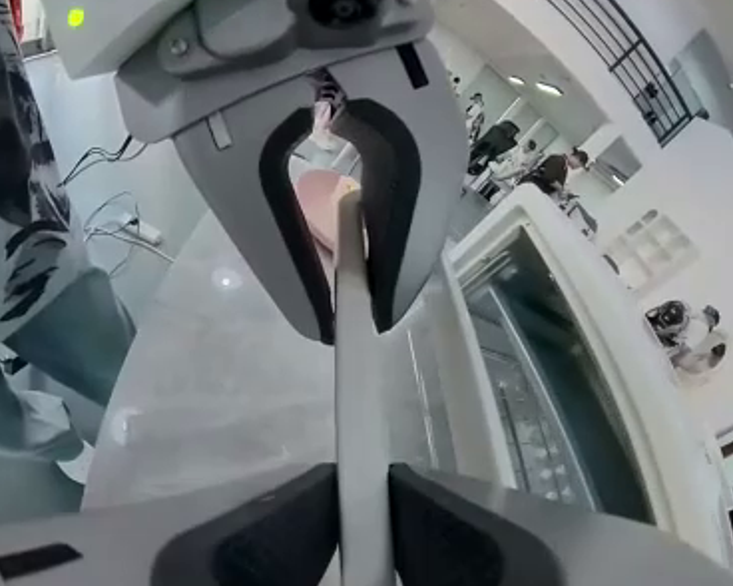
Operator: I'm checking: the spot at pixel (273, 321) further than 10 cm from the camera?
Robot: yes
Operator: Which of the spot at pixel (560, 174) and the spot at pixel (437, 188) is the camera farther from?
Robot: the spot at pixel (560, 174)
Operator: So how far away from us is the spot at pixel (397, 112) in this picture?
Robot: 10.5 cm
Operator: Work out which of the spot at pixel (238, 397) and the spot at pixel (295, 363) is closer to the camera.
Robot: the spot at pixel (238, 397)
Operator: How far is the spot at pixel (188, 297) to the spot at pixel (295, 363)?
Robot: 13.7 cm
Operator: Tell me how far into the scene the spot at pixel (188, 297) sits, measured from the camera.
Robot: 29.4 cm
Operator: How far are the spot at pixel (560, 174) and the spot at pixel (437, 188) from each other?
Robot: 514.3 cm
